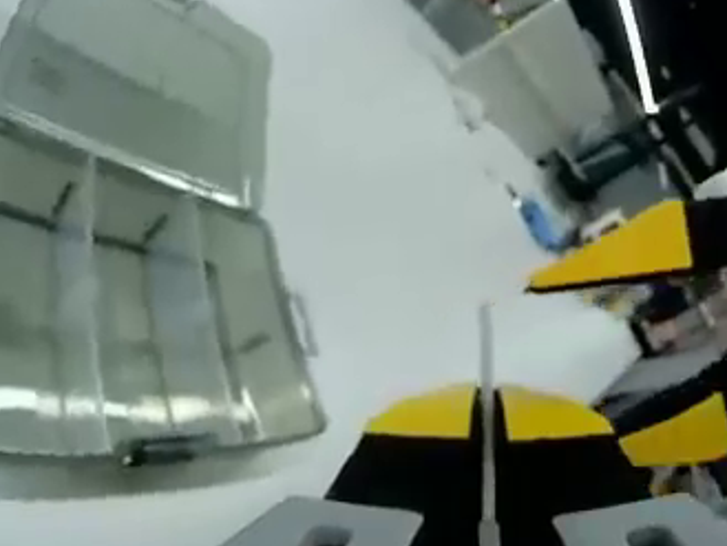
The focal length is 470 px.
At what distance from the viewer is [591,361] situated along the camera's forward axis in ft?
2.791

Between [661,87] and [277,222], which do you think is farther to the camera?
[661,87]

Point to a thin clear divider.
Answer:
(487, 348)

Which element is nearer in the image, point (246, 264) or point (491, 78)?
point (246, 264)

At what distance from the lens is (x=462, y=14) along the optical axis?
1.394 metres

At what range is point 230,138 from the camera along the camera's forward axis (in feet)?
0.852

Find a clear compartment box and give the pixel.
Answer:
(107, 301)

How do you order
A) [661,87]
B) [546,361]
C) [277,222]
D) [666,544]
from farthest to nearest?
[661,87]
[546,361]
[277,222]
[666,544]

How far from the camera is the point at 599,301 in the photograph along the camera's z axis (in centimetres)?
122.4

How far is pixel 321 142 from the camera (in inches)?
17.54

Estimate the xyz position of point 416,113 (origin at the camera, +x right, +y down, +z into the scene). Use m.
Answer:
(0.084, -0.264, 0.749)

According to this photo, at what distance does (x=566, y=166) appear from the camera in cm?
190.1

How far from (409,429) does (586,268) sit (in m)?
0.067

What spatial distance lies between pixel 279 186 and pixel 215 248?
5.21 inches

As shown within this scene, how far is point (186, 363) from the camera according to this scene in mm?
224

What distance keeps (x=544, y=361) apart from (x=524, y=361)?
0.263 feet

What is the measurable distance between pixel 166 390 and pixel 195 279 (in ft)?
0.195

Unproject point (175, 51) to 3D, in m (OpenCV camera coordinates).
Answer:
(-0.113, -0.115, 0.230)

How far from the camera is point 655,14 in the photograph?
3.639 meters
